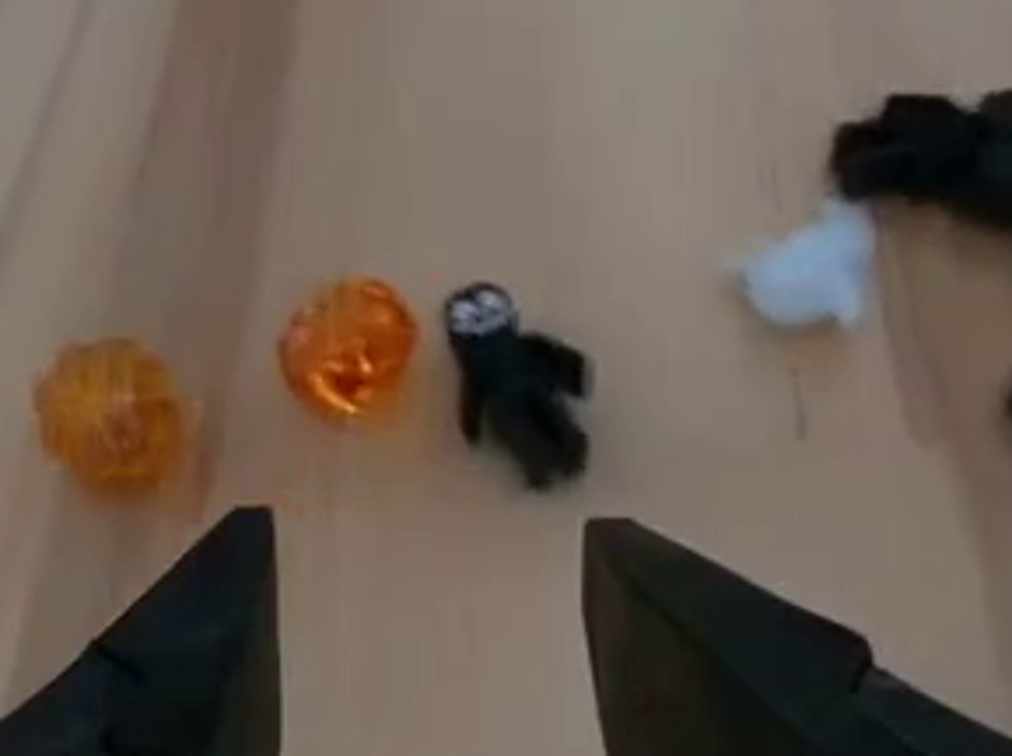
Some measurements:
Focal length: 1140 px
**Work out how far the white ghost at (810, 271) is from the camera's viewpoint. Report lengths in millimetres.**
172 mm, roughly.

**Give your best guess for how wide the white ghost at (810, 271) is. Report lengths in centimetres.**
Around 1.6 cm, I'd say.

